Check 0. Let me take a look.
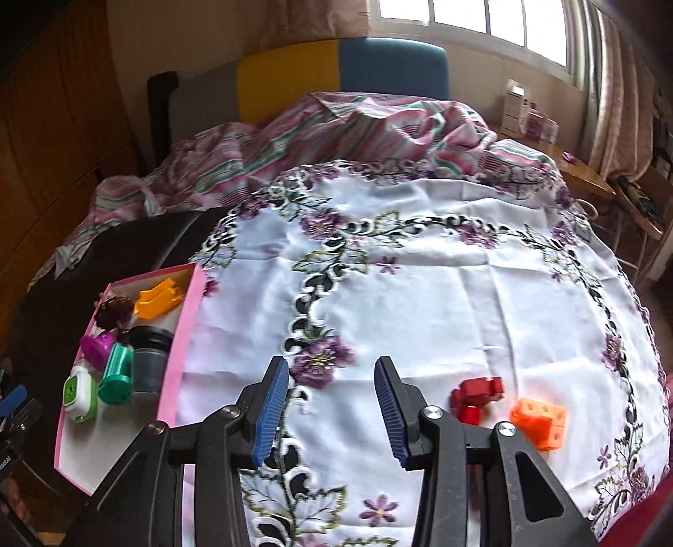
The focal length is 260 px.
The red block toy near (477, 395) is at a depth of 17.2 cm.
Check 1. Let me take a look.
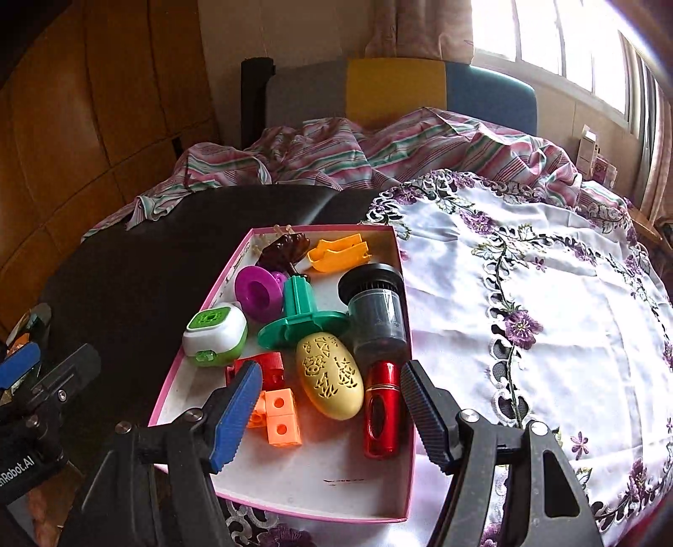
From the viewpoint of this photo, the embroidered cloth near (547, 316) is 22.5 cm away.
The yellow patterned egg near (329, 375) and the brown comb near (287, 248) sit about 13.5 cm from each other.
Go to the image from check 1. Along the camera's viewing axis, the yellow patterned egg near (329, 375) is 17.1 cm out.
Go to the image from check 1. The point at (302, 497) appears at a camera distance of 13.2 cm.
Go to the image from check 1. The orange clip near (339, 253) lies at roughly 27.5 cm from the camera.
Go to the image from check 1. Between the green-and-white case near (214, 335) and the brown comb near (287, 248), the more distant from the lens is the brown comb.
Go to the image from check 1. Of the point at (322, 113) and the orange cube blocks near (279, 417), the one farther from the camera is the point at (322, 113).
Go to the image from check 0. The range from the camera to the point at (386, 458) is 17.2 cm.
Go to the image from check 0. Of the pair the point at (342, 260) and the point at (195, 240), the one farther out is the point at (195, 240).
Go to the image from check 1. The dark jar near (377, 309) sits 19.2 cm from the camera.
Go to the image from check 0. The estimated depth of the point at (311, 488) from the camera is 15.9 cm.
